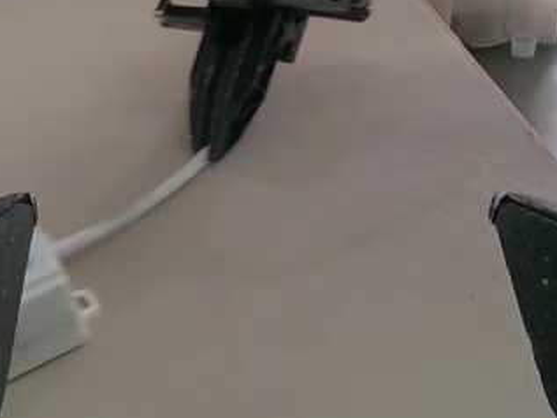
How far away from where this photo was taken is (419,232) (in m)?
0.294

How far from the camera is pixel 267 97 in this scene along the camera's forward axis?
1.265 ft

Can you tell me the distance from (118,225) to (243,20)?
117 mm

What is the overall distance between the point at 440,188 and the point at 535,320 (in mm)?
222

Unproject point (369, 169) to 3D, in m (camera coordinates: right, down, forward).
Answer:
(0.041, -0.019, 0.328)

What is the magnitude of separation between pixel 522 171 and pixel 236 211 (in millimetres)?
128

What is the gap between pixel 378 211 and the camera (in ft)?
1.005

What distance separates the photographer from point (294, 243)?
29.3 centimetres

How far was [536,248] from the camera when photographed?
9.6 cm

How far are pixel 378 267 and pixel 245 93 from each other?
0.113m

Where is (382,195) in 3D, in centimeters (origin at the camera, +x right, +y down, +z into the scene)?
(4.5, -0.6, 31.3)

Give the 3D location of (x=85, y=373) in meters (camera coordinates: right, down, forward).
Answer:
(-0.070, 0.059, 0.248)

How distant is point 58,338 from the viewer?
24.9 cm

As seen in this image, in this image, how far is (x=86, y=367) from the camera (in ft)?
0.821

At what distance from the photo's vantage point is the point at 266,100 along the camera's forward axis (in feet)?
1.254

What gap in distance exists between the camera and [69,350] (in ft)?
0.841

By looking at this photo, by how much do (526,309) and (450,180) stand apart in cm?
22.5
